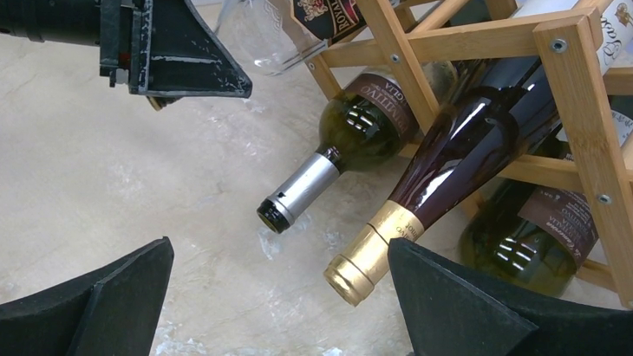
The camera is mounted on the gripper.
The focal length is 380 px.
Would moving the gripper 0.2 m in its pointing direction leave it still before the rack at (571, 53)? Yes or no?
no

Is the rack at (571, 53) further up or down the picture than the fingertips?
up

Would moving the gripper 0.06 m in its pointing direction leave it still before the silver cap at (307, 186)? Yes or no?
yes

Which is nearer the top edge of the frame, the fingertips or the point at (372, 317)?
the fingertips

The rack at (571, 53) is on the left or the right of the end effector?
right

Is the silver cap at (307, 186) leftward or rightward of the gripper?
right

